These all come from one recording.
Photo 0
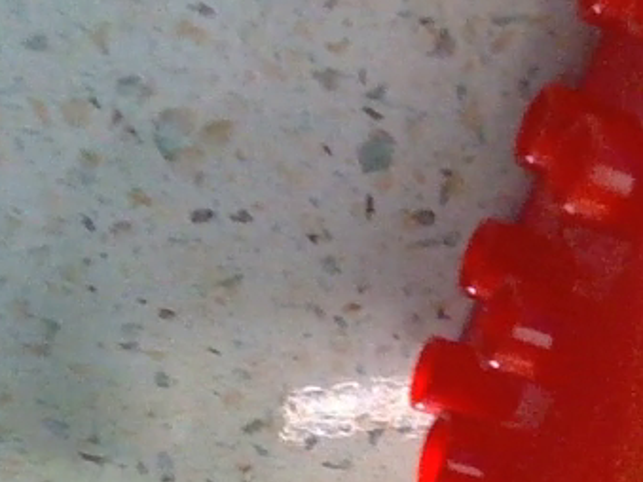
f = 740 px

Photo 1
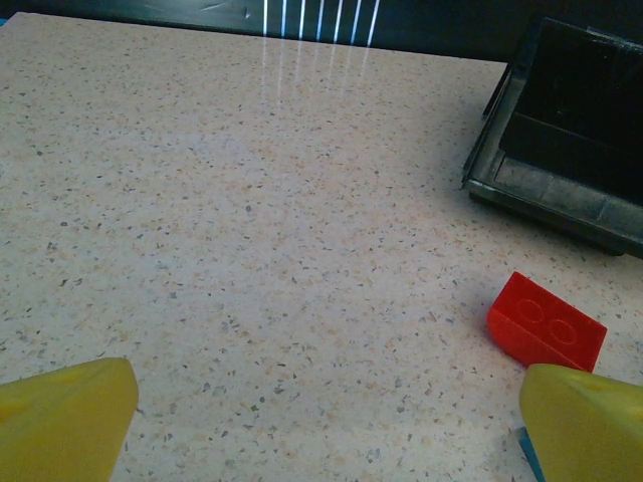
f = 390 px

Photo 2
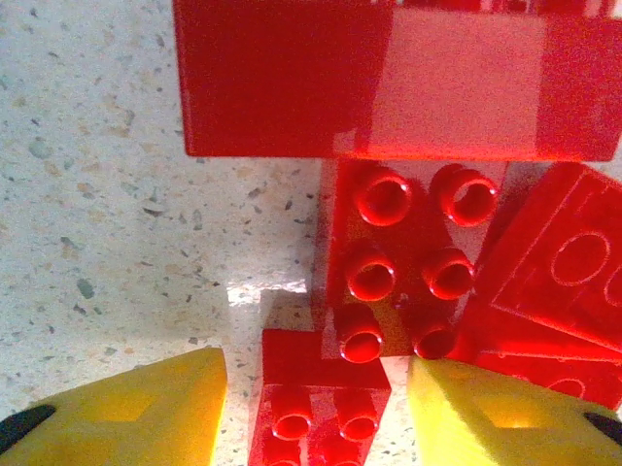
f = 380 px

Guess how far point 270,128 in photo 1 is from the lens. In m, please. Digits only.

0.293

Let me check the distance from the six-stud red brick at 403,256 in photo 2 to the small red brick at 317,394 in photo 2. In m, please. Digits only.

0.036

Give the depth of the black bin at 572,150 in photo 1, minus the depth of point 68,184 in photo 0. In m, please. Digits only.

0.226

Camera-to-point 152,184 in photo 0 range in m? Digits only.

0.090

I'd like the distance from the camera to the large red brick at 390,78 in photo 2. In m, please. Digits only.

0.049

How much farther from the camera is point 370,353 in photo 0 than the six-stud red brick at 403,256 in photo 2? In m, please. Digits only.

0.023

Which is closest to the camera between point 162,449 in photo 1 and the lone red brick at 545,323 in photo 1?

point 162,449 in photo 1

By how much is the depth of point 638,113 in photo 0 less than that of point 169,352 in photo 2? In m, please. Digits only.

0.035

